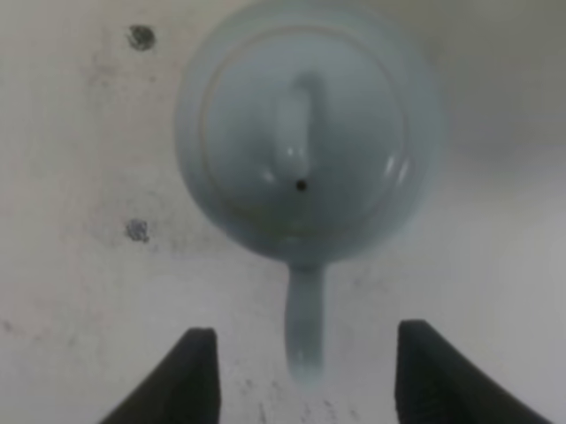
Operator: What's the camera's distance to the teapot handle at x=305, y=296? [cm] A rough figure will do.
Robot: I'd estimate 20 cm.
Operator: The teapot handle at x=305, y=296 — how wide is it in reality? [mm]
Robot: I'd say 14 mm.
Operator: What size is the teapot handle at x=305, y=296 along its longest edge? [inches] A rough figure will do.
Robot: Looks like 2 in.
